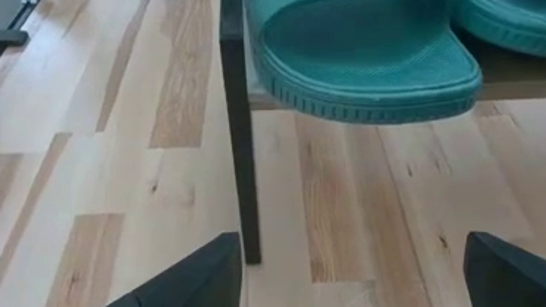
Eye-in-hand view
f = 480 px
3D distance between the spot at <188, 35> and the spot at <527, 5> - 16.3 inches
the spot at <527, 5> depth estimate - 9.4 inches
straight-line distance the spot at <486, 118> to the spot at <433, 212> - 5.6 inches
